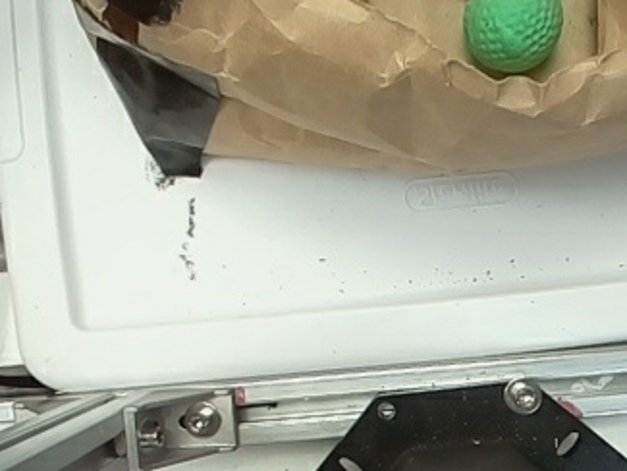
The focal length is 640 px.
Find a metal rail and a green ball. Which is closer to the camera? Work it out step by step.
Metal rail: at (610, 388), depth: about 28.1 cm
Green ball: at (517, 24), depth: about 24.9 cm
Depths: 24.9 < 28.1
Answer: green ball
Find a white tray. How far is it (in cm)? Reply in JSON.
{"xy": [477, 251], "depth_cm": 28.0}
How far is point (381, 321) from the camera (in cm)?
28.4
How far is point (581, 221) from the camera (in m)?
0.278
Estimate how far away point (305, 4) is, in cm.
16.2
